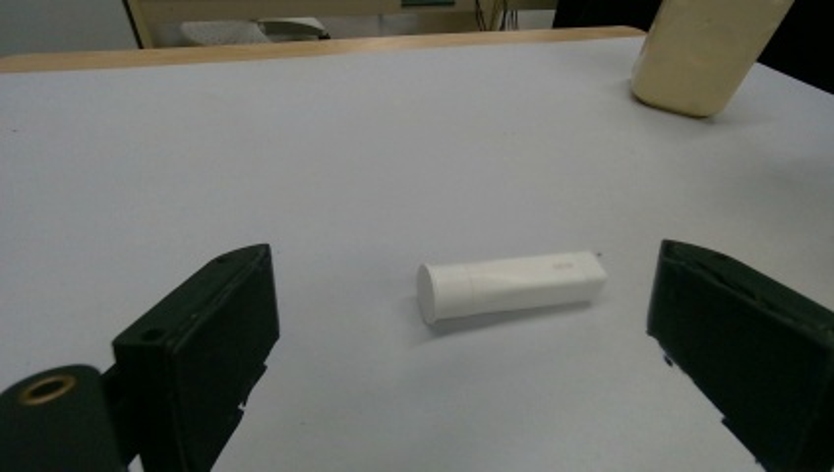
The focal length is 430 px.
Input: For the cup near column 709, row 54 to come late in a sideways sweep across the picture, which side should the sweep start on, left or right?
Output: left
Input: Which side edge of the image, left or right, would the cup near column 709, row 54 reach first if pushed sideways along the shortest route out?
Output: right
